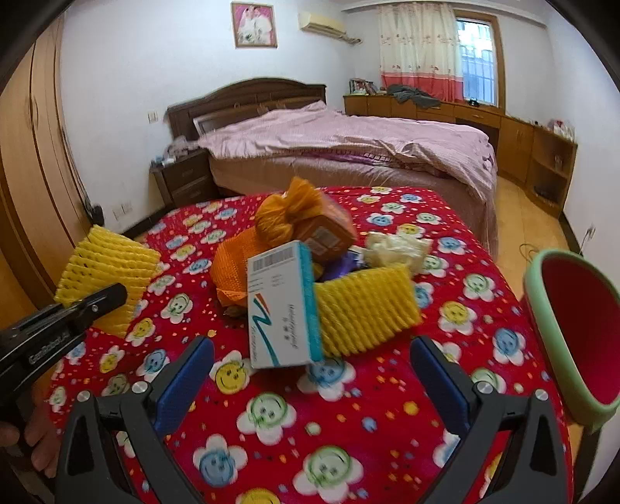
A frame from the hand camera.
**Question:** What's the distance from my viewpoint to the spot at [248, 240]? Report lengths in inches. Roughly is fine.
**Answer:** The spot at [248, 240] sits 9in from the camera.

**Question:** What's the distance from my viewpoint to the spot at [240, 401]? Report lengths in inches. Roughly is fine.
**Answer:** The spot at [240, 401] sits 6in from the camera.

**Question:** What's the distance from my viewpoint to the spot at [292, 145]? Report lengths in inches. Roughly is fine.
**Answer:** The spot at [292, 145] sits 46in from the camera.

